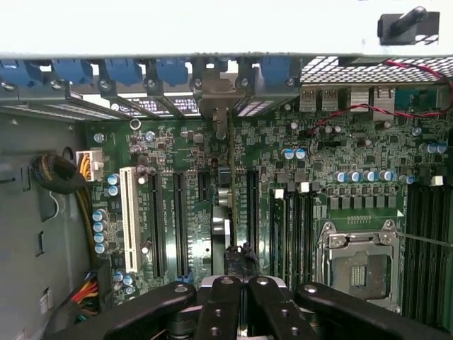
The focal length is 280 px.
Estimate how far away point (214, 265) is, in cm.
17.5
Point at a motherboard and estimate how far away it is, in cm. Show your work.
Pixel: (323, 201)
Endpoints: (92, 191), (448, 212)
Apparent span = √((448 - 92)² + (212 - 191)²) = 357 px
Real span ≈ 31.2 cm
Depth = focal length · real span / apparent span = 280 · 31.2 / 357 = 24.5 cm
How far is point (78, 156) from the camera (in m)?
0.204
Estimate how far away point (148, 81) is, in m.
0.119
